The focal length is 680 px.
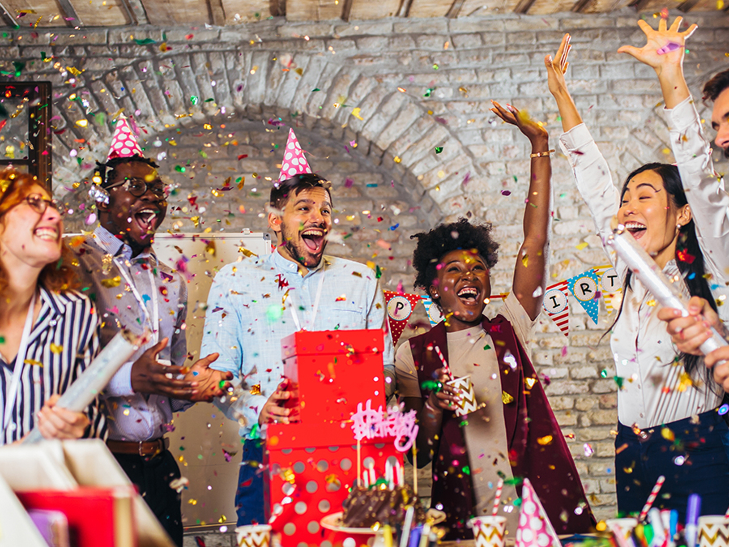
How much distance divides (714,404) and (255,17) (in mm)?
2994

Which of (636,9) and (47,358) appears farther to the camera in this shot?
(636,9)

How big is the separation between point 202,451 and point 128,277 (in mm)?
959

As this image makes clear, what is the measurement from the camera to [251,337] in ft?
7.57

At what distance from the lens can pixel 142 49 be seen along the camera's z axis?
3.75 metres

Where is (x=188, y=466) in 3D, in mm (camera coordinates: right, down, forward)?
(-733, 806, 2870)

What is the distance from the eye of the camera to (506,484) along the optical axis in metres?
2.16

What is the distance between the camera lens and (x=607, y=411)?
12.2 feet

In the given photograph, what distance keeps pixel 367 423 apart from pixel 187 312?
1.42m

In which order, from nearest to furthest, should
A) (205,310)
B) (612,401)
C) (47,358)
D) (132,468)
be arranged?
1. (47,358)
2. (132,468)
3. (205,310)
4. (612,401)

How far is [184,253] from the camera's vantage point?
10.1 ft

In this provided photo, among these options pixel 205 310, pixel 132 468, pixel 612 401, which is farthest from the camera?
pixel 612 401

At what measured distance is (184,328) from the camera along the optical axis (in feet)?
7.75

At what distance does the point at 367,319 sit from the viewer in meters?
2.42

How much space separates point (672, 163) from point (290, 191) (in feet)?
6.25

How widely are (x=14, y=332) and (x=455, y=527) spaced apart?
4.64ft

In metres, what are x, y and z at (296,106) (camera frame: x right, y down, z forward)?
(-0.38, -0.92, 3.78)

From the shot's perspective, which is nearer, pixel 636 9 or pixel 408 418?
pixel 408 418

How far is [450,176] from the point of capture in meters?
3.78

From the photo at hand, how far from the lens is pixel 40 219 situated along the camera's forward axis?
1.59 meters

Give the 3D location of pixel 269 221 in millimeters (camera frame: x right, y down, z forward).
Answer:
(-351, -194, 2549)

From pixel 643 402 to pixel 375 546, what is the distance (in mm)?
1039

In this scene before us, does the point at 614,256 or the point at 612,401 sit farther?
the point at 612,401
